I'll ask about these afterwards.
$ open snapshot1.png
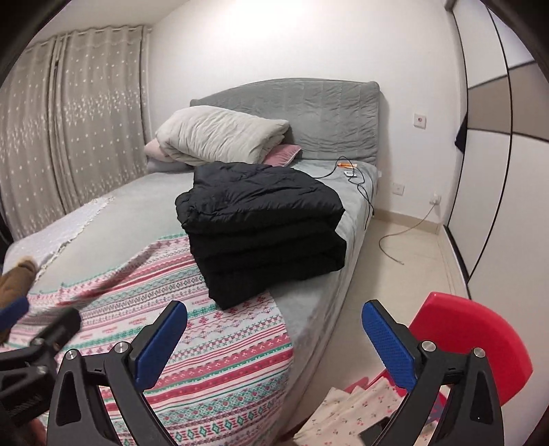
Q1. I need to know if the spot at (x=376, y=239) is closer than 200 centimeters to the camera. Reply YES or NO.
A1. YES

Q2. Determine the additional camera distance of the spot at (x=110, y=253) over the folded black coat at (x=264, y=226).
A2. about 12.4 centimeters

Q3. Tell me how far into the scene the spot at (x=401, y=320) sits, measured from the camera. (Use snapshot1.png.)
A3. about 78.7 centimeters

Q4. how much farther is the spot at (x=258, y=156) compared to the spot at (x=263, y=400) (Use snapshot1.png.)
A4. about 93.4 centimeters

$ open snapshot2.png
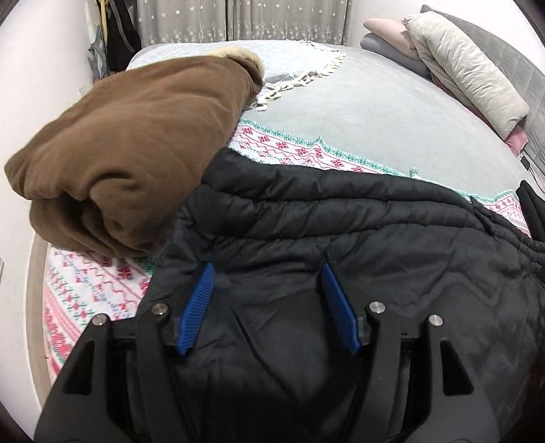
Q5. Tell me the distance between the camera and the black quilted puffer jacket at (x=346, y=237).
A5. about 13.0 centimeters

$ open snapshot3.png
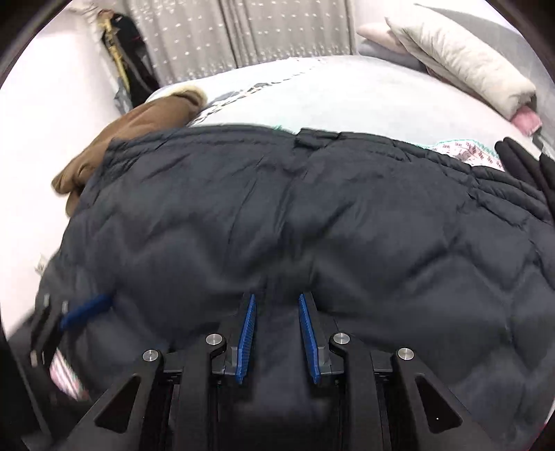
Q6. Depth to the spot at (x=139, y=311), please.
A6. about 12.2 centimeters

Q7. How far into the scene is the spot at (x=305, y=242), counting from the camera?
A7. about 12.7 centimeters

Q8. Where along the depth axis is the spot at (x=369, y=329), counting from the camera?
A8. about 10.5 centimeters

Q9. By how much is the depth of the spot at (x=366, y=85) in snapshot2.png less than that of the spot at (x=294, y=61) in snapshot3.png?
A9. 39.9 centimeters

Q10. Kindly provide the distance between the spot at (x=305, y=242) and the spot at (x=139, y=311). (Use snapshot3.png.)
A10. about 12.2 centimeters

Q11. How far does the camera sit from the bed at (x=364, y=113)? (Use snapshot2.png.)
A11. about 35.6 centimeters

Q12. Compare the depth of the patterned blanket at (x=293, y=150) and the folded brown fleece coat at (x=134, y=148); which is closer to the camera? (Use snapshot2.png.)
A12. the folded brown fleece coat

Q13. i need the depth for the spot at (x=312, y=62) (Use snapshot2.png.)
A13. about 55.9 centimeters

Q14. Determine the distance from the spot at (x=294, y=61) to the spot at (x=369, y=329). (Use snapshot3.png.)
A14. about 131.3 centimeters

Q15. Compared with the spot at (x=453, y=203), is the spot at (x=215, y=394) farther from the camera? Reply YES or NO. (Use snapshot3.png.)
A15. NO

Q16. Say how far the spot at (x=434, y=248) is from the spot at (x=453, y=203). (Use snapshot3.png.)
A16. about 6.0 centimeters

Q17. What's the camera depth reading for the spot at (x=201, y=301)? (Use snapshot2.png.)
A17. about 8.8 centimeters

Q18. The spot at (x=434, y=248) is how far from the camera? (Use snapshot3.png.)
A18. about 11.2 centimeters

